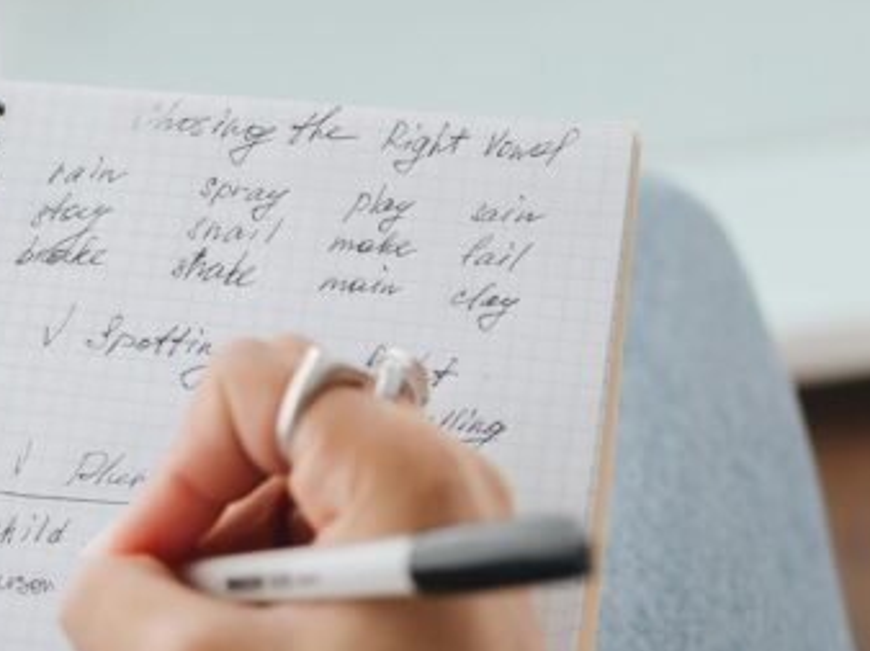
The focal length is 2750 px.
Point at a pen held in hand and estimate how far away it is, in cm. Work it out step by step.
Location: (402, 564)
Edge pixels: (186, 582), (588, 544)
Apparent size = √((588 − 186)² + (582 − 544)²) = 404 px
Real size ≈ 7.6 cm
Depth = focal length × real size / apparent size = 2750 × 7.6 / 404 = 51.7 cm
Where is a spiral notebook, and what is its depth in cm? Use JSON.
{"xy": [91, 407], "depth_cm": 63.9}
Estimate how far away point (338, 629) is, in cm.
53.6
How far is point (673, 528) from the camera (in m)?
0.752
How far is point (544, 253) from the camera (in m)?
0.633
